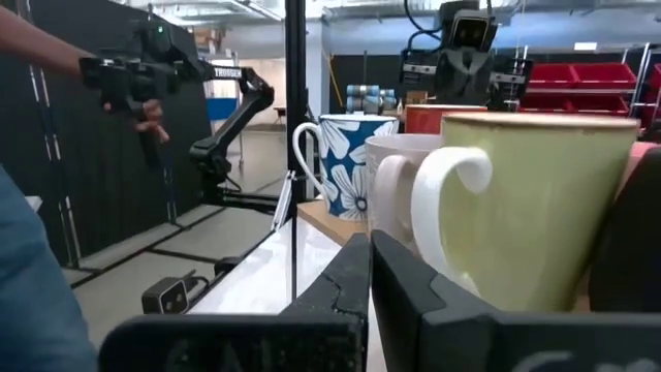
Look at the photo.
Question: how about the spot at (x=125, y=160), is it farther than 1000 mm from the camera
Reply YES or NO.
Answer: YES

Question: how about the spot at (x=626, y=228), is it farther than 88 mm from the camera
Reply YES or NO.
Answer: YES

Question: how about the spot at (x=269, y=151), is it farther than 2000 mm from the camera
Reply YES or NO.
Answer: YES

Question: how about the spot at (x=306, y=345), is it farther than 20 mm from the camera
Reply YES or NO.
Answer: YES

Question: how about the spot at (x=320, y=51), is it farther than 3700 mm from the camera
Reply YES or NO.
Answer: YES

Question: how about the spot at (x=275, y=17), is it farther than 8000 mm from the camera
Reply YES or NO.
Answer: NO

